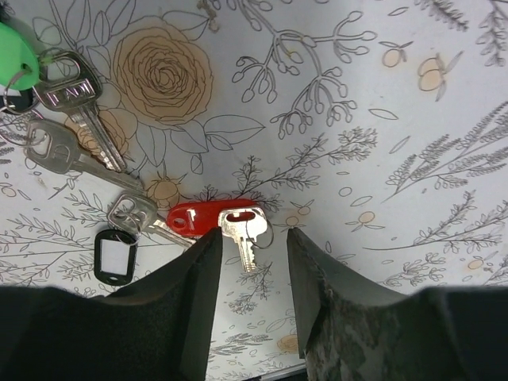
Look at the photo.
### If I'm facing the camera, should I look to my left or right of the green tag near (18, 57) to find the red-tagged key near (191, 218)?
left

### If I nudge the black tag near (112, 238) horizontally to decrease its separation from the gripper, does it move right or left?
right

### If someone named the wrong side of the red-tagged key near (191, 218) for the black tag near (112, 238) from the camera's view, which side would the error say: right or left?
right

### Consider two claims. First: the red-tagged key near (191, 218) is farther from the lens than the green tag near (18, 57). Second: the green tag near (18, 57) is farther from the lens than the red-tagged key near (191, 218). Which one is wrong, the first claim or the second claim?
the second claim

